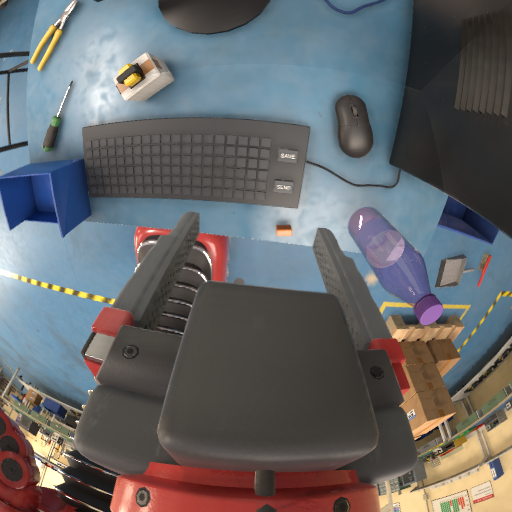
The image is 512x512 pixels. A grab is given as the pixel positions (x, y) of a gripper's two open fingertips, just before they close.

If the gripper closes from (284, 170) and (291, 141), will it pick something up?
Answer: Yes

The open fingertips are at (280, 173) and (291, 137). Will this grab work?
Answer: Yes

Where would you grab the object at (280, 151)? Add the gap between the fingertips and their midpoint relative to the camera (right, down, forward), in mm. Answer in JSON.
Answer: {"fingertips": [[280, 173], [294, 137]], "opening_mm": 67, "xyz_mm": [52, -167, 381]}

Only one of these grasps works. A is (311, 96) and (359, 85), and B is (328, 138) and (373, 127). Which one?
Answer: B

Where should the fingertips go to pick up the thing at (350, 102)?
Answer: [[329, 130], [371, 123]]

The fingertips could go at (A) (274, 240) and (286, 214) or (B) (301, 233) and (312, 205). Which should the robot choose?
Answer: A

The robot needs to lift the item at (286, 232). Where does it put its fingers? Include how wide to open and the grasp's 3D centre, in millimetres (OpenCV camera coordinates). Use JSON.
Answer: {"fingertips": [[282, 240], [287, 215]], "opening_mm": 54, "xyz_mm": [55, -54, 465]}

